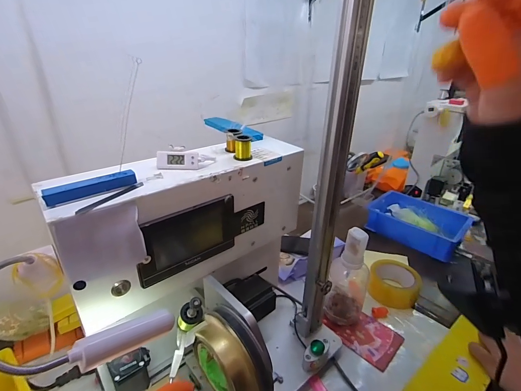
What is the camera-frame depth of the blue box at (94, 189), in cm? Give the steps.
Edge pixels: (43, 199), (135, 174)
Real size across the line of sight ~ 9.9 cm
Size in pixels = sqrt((135 - 43)**2 + (199 - 174)**2) = 95 px
Focal length ~ 290 px
Depth = focal length * real size / size in pixels = 290 * 9.9 / 95 = 30.2 cm
